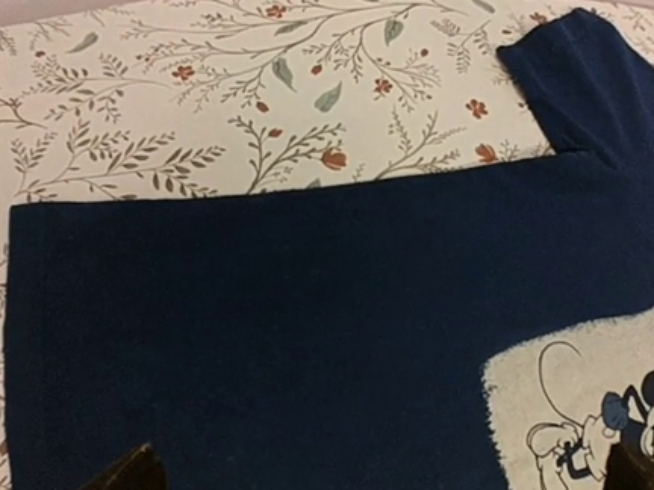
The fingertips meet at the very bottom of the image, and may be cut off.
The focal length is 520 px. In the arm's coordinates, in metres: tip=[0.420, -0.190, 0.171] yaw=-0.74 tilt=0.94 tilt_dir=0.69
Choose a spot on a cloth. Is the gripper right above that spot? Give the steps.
Cloth: pixel (294, 341)
Going straight down, the gripper lands at: (321, 472)
Offset right in the picture ≈ -0.016 m
Offset up in the picture ≈ 0.069 m
Picture right, in the arm's axes = (cos(yaw), sin(yaw)) = (cos(-0.74), sin(-0.74)) = (0.738, -0.674)
Picture up, in the arm's axes = (-sin(yaw), cos(yaw)) = (0.674, 0.738)
Move = offset right × picture right + offset up × picture up = -0.016 × (0.738, -0.674) + 0.069 × (0.674, 0.738) = (0.035, 0.062) m
New position = tip + move = (0.420, -0.190) + (0.035, 0.062) = (0.455, -0.128) m
Distance to move = √(0.035² + 0.062²) = 0.071 m
Lined up (within 0.02 m)? 0.071 ≥ 0.02, so no
